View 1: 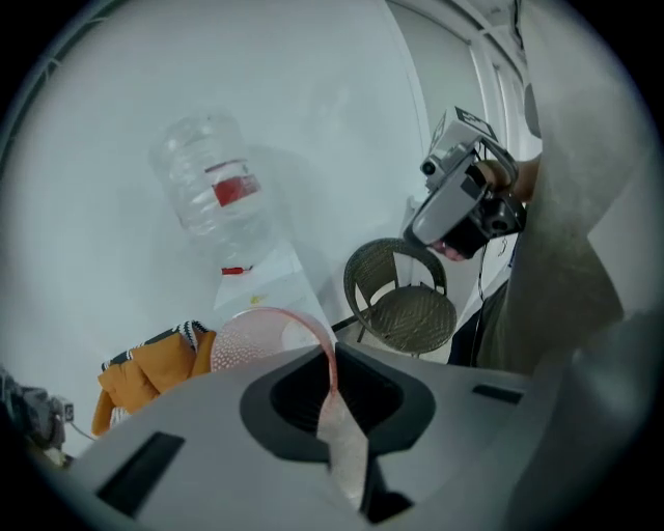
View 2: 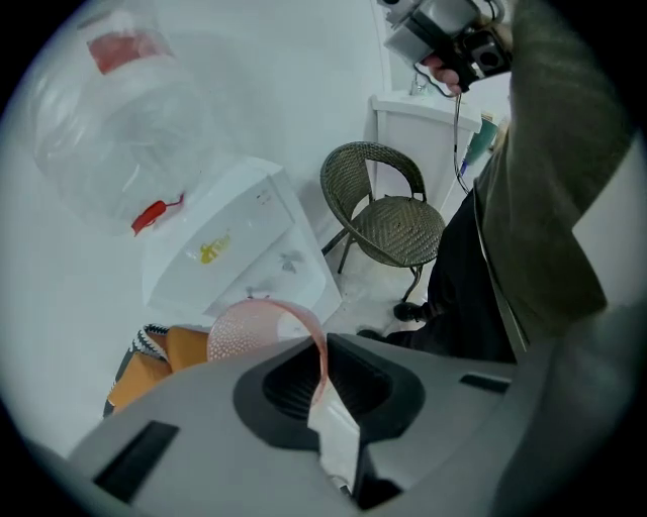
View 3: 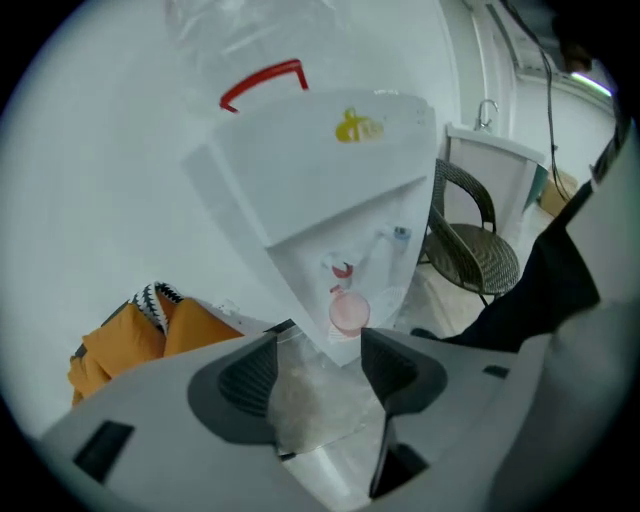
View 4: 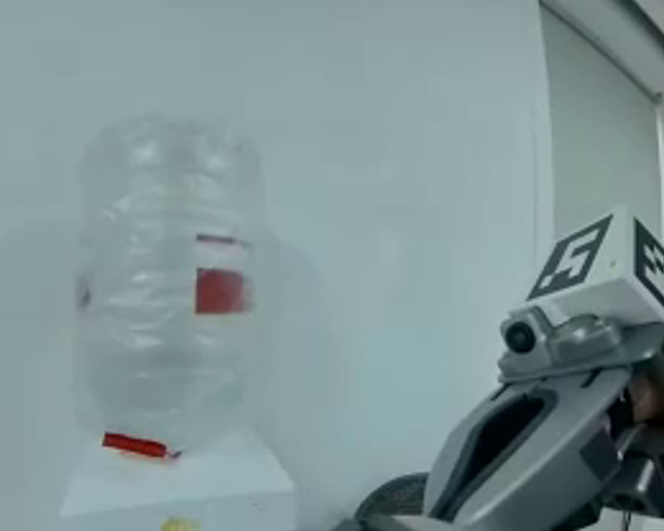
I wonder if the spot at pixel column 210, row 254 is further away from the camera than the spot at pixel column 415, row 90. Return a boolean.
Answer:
false
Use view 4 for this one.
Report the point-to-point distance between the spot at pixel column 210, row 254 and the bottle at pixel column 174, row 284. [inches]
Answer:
2.4 inches
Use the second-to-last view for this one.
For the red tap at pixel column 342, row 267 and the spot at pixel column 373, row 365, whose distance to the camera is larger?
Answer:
the red tap at pixel column 342, row 267
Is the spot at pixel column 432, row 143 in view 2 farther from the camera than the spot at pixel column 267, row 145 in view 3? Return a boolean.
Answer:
true
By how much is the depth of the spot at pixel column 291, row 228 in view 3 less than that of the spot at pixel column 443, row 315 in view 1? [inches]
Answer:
20.1 inches
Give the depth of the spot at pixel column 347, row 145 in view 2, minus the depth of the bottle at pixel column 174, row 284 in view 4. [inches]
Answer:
3.2 inches
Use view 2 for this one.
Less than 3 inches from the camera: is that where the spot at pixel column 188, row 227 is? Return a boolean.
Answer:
false
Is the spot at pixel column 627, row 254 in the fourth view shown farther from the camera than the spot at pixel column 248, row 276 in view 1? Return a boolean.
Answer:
false
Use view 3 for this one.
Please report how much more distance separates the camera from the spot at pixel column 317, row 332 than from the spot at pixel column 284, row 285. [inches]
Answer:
4.5 inches
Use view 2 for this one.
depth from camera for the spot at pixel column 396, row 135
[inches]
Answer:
24.5 inches
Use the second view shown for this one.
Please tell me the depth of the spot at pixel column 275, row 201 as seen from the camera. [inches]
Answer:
8.6 inches
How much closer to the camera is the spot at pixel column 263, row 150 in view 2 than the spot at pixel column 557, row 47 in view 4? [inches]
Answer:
48.8 inches
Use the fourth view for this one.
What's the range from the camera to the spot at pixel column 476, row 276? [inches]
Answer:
41.0 inches
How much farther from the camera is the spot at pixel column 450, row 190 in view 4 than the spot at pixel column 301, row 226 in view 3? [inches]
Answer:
34.9 inches
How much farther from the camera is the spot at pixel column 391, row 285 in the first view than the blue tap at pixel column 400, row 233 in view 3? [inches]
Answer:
27.8 inches
